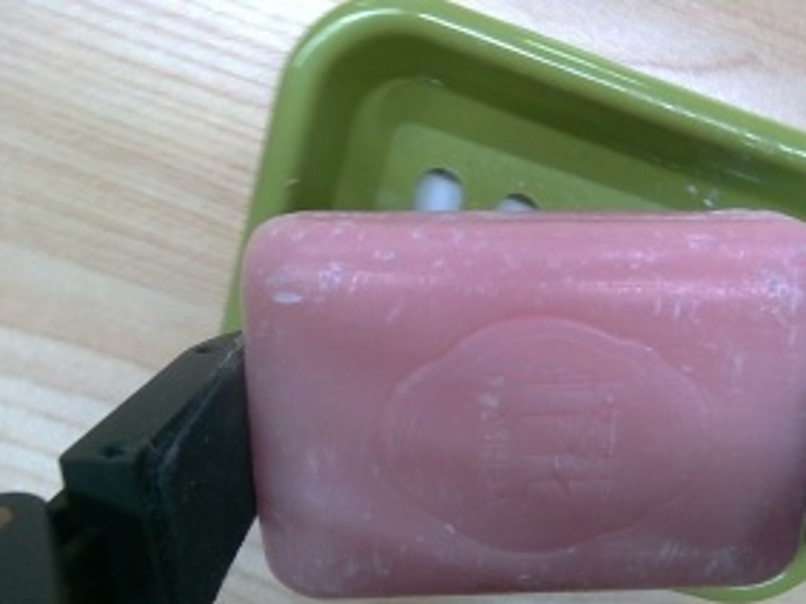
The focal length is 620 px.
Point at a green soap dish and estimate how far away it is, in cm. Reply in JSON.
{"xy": [422, 89], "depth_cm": 12.0}
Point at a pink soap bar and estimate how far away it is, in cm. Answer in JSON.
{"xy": [536, 377], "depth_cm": 6.6}
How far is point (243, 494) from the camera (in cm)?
7.6
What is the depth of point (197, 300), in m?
0.142
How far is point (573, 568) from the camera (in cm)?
7.5
